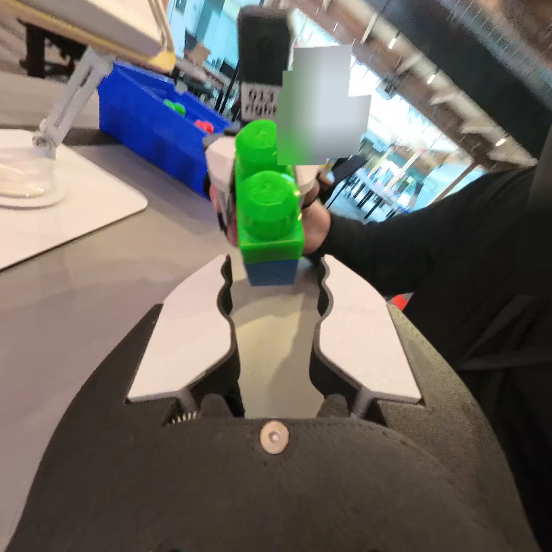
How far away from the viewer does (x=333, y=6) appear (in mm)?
4841

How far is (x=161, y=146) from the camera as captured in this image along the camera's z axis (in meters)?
0.394

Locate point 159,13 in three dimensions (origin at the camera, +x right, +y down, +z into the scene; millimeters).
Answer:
(-130, -293, 259)

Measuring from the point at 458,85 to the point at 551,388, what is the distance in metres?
4.650

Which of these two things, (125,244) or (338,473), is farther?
(125,244)

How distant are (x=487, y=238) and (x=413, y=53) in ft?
20.318

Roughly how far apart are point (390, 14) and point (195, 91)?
2746mm

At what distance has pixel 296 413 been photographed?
22.3cm

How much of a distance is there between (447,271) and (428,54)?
14.518 feet

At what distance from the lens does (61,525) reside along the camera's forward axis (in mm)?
38

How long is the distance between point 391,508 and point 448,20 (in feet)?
15.589

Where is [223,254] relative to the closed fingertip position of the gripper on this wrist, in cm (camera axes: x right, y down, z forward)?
(-7.7, -2.2, 20.0)

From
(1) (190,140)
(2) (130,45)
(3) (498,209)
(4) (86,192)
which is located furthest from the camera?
(1) (190,140)

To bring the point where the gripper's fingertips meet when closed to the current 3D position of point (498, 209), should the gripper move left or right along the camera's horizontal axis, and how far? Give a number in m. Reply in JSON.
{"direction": "right", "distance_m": 0.308}

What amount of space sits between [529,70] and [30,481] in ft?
15.268

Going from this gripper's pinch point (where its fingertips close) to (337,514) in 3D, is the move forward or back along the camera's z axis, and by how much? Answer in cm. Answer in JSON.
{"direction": "back", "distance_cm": 10.3}

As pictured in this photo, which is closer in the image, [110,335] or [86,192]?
[110,335]

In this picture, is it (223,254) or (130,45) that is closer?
(130,45)

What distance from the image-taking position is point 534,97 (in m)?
2.976

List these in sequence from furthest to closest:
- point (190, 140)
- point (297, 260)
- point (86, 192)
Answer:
point (190, 140), point (86, 192), point (297, 260)

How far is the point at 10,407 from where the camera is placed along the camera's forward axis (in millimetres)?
130

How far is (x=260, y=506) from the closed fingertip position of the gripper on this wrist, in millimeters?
114

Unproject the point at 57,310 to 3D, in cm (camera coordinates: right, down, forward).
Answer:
(-16.6, 2.7, 17.6)

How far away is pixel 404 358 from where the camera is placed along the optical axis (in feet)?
0.228

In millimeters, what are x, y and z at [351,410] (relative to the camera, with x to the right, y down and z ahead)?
(22, 38, 66)

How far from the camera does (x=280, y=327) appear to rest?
0.978 feet

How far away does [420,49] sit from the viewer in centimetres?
310.8
